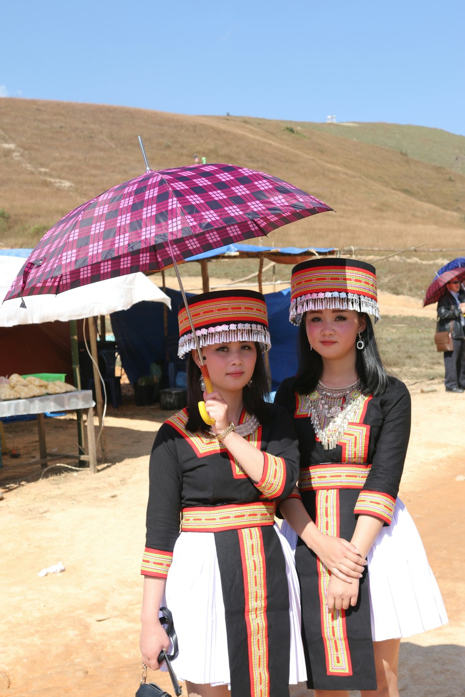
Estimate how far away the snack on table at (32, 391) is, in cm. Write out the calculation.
Opposite edges: (15, 392), (47, 390)
Actual span: about 31.9 cm
Apparent span = sqrt((47 - 15)^2 + (392 - 390)^2) = 32 px
Focal length: about 660 px
Distance from the camera = focal length * actual span / apparent span = 660 * 31.9 / 32 = 657.9 cm
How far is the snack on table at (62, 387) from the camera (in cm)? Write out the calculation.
Opposite edges: (46, 389), (75, 388)
Actual span: about 31.0 cm
Apparent span = sqrt((75 - 46)^2 + (389 - 388)^2) = 29 px
Distance from the camera = focal length * actual span / apparent span = 660 * 31.0 / 29 = 705.5 cm
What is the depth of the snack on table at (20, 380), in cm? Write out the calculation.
Opposite edges: (8, 381), (28, 381)
Actual span: about 21.3 cm
Apparent span = 28 - 8 = 20 px
Distance from the camera = focal length * actual span / apparent span = 660 * 21.3 / 20 = 702.9 cm
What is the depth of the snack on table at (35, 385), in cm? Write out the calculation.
Opposite edges: (27, 383), (47, 383)
Actual span: about 20.5 cm
Apparent span = 47 - 27 = 20 px
Distance from the camera = focal length * actual span / apparent span = 660 * 20.5 / 20 = 676.5 cm
